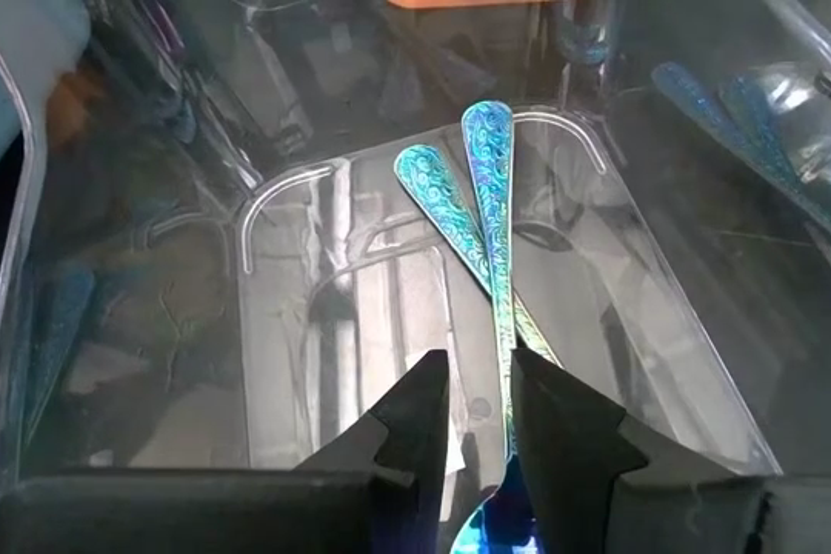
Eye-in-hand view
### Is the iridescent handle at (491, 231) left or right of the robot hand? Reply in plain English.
For the iridescent handle at (491, 231), it's right.

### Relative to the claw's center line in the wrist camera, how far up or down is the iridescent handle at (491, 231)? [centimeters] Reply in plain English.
A correction of 1.3 cm up.

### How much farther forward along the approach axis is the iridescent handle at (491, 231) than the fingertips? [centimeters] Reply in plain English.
7.0 cm from the fingertips.

